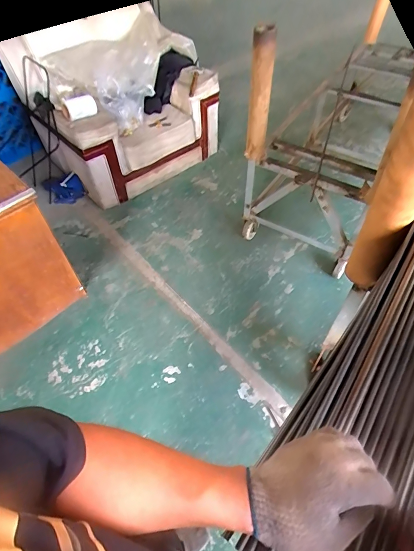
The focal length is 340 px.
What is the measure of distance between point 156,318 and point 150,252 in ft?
1.608

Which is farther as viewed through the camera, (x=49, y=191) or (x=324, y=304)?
(x=49, y=191)

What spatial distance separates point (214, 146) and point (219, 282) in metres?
1.273

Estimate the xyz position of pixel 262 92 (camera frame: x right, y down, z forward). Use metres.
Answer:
(0.224, -0.740, 1.352)

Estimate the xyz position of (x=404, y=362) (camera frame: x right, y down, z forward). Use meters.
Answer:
(0.300, 0.132, 0.509)

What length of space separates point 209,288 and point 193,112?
117.4 cm

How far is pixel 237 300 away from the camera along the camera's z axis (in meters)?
1.792

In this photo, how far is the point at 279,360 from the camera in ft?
5.164

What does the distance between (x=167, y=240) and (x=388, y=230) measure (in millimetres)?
1484

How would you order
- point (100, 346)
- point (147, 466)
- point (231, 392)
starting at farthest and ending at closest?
point (100, 346), point (231, 392), point (147, 466)

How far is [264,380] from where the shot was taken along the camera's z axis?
1.518 m

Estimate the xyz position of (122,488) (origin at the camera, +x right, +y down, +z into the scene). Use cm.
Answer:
(-8.6, 21.7, 34.1)

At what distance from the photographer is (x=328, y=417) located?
0.451 m

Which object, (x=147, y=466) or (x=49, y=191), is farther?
(x=49, y=191)

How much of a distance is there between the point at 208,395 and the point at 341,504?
3.947 ft

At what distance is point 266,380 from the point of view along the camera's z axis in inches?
59.69

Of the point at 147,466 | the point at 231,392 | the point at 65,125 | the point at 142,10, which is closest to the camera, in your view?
the point at 147,466

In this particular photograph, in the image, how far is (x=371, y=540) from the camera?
1.220 feet

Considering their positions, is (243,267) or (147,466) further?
(243,267)

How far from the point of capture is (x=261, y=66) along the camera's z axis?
129.1cm

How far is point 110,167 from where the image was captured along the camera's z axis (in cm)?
199.9

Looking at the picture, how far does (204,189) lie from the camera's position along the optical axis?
7.567ft

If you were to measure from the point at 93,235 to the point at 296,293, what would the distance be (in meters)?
1.265
